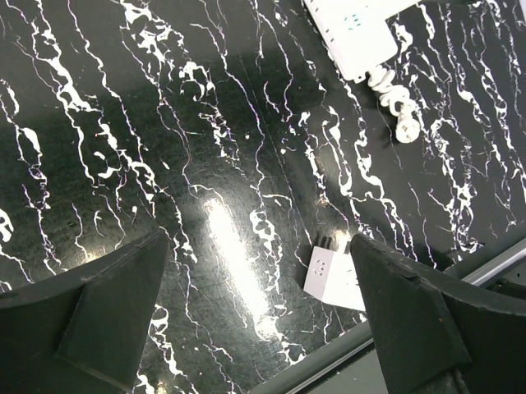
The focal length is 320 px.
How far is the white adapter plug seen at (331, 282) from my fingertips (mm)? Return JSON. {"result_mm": 236}
